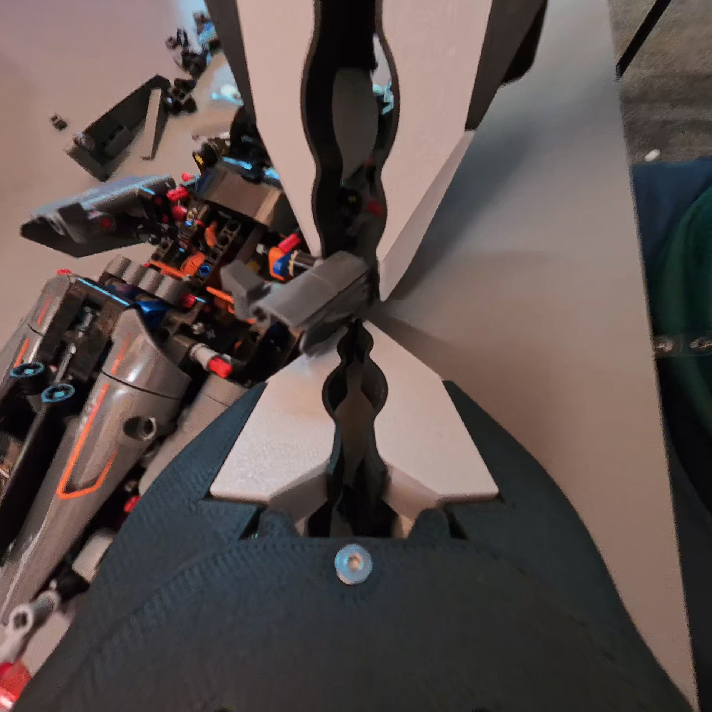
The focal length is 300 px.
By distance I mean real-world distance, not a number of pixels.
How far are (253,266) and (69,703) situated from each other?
0.13m

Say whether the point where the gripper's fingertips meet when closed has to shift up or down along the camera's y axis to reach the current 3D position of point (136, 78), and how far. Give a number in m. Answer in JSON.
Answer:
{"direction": "up", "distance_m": 0.187}

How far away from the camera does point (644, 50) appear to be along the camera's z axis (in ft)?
3.48

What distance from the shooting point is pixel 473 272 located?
0.510 ft

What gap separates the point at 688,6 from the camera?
3.549ft

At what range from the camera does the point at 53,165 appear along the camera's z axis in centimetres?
20.7

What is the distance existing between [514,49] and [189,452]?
119 millimetres

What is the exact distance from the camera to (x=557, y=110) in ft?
0.57

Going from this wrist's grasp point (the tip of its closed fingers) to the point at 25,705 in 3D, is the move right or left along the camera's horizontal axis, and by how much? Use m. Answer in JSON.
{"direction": "left", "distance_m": 0.044}

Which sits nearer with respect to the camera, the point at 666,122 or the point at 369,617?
the point at 369,617

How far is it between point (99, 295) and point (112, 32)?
0.951ft

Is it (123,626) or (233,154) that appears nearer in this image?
(123,626)

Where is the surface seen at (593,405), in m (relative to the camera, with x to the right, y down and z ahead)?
(0.106, 0.022, 0.134)

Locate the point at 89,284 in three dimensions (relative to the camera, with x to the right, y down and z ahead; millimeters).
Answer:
(-89, -24, 100)

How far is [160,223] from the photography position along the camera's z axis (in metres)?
0.14

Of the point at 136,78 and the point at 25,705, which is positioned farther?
the point at 136,78

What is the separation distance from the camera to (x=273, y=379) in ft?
0.31

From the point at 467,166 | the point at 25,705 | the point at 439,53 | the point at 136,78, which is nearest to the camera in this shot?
the point at 25,705

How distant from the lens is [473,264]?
0.16 metres

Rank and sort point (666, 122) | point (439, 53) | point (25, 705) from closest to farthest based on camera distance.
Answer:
point (25, 705) < point (439, 53) < point (666, 122)

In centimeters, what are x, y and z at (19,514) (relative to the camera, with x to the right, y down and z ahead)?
(-10.6, 5.0, 9.4)

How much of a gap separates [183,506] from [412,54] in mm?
116

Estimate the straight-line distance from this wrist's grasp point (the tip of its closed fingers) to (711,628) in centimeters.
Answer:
24.4

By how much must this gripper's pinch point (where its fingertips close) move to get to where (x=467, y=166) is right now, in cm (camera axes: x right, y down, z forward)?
(6.3, -9.3, 1.9)

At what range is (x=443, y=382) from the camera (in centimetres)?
9.5

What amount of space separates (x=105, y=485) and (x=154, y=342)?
0.159 ft

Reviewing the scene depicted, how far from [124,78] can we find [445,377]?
0.31 metres
